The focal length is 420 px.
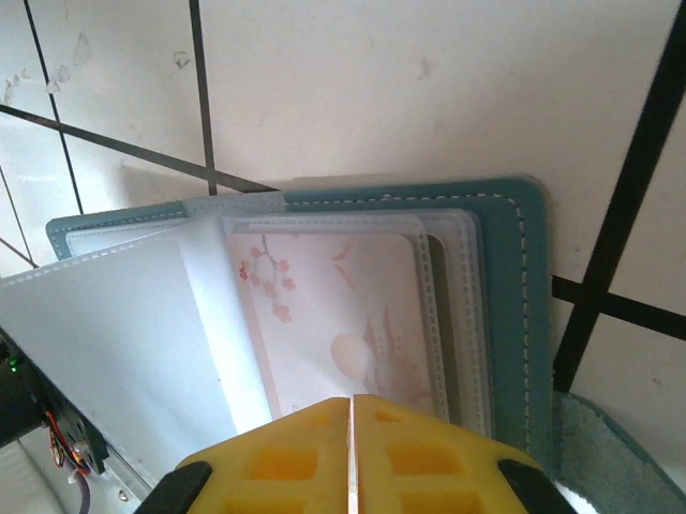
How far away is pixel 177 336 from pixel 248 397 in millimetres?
29

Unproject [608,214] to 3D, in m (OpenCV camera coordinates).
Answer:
(0.041, -0.007, 0.064)

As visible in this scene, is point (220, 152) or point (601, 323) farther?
point (220, 152)

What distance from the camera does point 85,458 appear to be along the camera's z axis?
35.2cm

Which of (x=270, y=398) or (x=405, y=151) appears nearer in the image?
(x=405, y=151)

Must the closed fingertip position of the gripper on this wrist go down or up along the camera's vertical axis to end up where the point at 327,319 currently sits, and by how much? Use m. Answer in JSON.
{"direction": "up", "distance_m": 0.021}

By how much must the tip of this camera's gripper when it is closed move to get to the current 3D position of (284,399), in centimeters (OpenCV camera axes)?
(-1.9, 0.5, 2.9)

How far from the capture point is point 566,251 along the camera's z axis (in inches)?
2.75

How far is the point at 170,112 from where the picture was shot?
0.12 metres

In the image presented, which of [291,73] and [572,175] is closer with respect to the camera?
[572,175]

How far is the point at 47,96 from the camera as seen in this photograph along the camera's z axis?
171 mm

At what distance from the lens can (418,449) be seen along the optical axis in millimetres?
70

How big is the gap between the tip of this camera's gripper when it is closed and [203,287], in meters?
0.06

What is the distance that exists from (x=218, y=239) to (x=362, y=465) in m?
0.07

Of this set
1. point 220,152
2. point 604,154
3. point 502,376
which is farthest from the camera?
point 220,152

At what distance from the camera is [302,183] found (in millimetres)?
101

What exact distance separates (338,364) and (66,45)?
0.15m

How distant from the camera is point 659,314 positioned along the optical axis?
6.5 cm

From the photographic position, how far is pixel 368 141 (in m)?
0.09

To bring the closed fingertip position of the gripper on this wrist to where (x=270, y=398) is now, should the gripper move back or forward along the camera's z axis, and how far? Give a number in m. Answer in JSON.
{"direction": "forward", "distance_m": 0.034}

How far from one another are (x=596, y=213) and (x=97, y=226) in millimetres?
139

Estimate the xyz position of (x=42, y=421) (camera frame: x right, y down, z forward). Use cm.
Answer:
(-25.6, 13.6, 35.7)

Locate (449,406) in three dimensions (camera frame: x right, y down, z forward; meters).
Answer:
(0.024, 0.032, 0.093)

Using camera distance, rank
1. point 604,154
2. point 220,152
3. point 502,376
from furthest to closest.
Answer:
point 220,152, point 502,376, point 604,154

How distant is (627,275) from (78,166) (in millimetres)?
196

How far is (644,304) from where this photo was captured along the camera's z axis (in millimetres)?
65

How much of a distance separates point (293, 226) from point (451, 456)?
0.06 m
